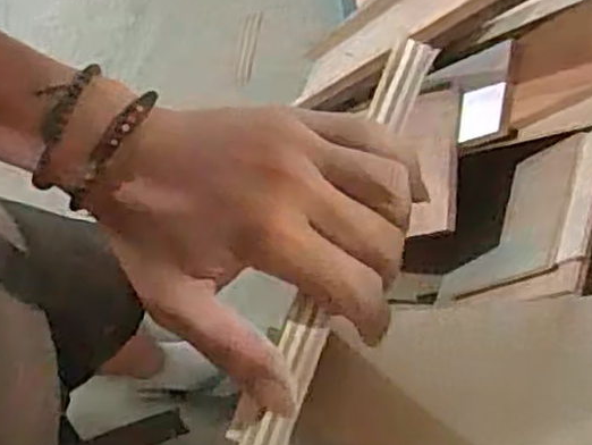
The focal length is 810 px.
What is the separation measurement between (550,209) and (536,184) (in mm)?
41

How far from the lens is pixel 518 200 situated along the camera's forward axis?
3.648 feet

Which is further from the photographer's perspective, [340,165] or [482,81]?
[482,81]

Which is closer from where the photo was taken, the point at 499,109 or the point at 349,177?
the point at 349,177

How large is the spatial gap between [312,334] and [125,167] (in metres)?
0.102

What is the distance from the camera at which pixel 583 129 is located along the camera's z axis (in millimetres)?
1019

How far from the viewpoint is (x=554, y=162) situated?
1.068 meters

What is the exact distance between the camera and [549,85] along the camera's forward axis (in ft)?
3.490

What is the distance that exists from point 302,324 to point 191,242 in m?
0.056

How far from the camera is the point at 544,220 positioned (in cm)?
107.8

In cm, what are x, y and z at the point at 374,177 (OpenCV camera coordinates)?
(3.2, -1.8, 32.9)

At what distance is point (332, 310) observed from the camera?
1.079 feet

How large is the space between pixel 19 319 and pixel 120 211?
0.221 meters

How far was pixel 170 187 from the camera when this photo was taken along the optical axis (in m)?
0.330

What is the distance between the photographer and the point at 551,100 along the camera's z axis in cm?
105.9

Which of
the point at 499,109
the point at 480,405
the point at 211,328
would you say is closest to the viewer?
the point at 211,328

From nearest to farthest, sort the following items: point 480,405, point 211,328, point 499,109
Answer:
1. point 211,328
2. point 480,405
3. point 499,109

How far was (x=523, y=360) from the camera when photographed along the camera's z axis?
701 millimetres

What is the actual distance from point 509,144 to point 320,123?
0.840 metres

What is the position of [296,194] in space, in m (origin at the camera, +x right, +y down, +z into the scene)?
(0.000, -0.011, 0.320)

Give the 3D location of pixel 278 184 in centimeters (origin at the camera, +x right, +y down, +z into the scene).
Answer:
(-0.7, -1.5, 31.9)

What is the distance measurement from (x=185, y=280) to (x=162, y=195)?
1.43 inches

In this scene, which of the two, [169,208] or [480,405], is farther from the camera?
[480,405]
